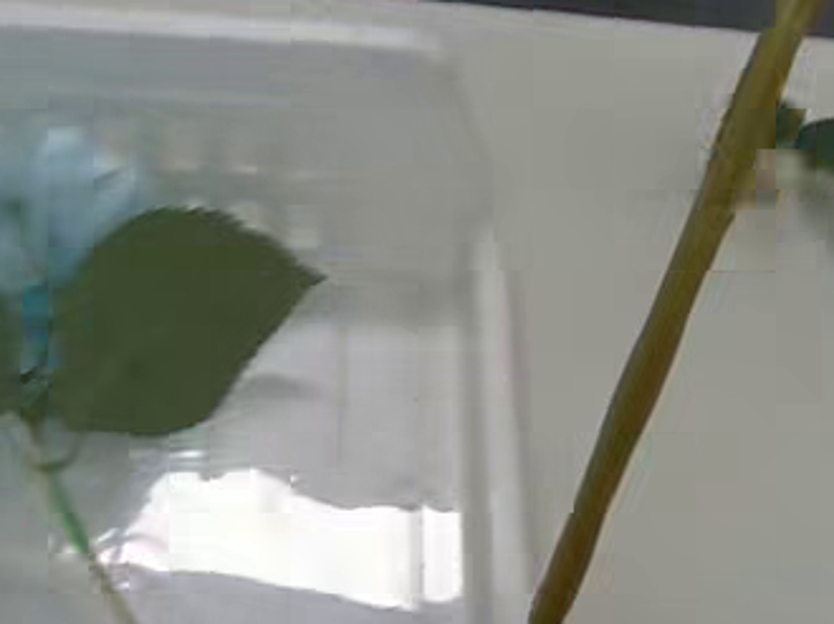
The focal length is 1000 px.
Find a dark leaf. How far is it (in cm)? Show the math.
Pixel: (160, 322)
Edge pixels: (75, 427), (236, 226)
Apparent size = √((236 − 75)² + (427 − 226)²) = 258 px
Real size ≈ 9.5 cm
Depth = focal length × real size / apparent size = 1000 × 9.5 / 258 = 36.8 cm
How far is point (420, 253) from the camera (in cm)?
47.7
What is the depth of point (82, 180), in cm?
34.7
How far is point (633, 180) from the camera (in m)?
0.52
